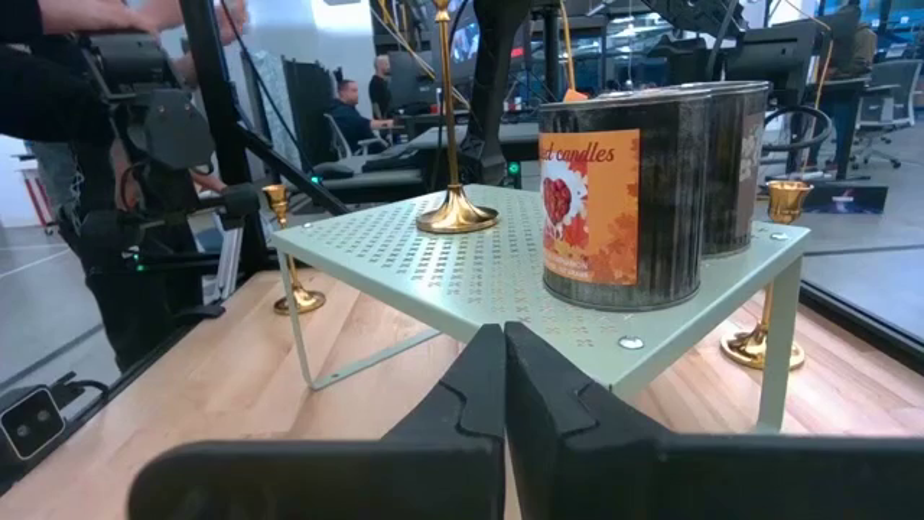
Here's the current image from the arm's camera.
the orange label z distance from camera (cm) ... 19
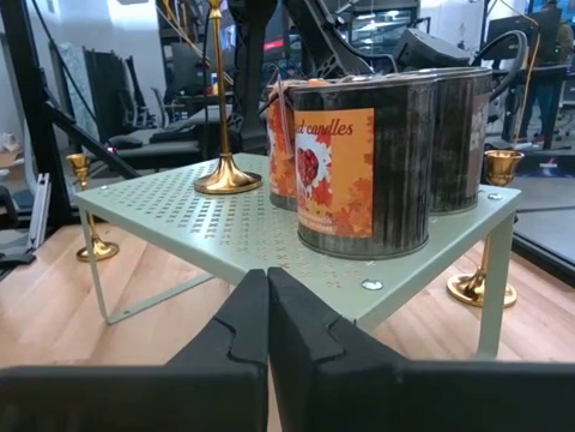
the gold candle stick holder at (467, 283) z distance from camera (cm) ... 44
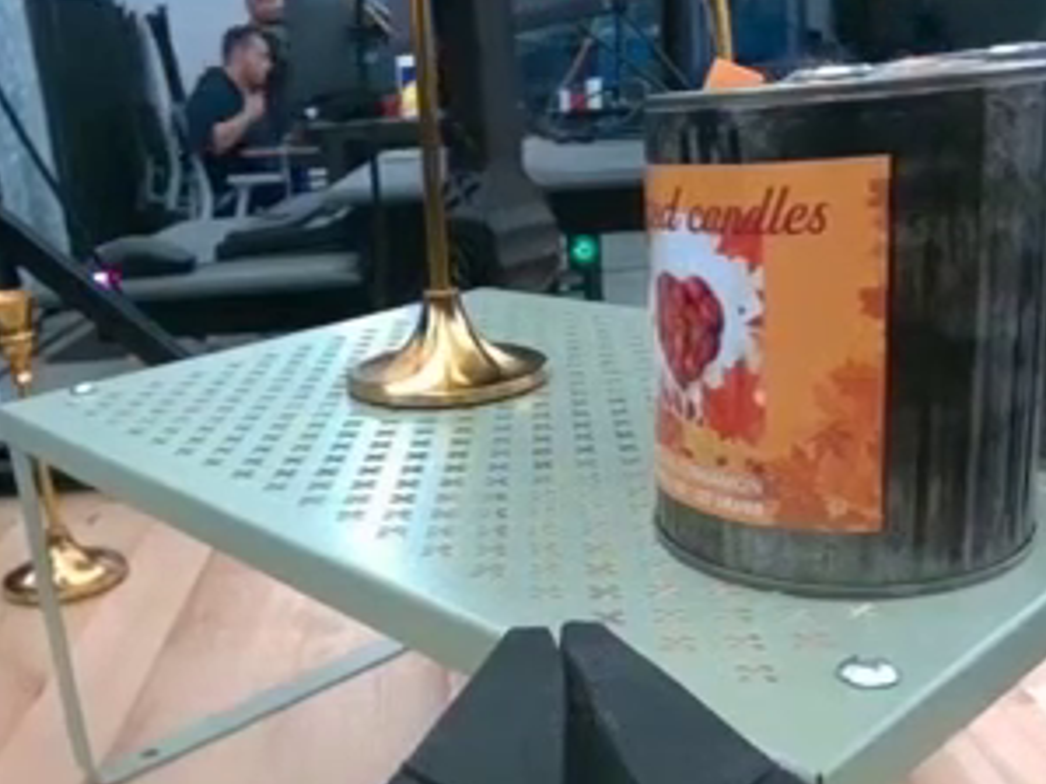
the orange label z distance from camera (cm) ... 19
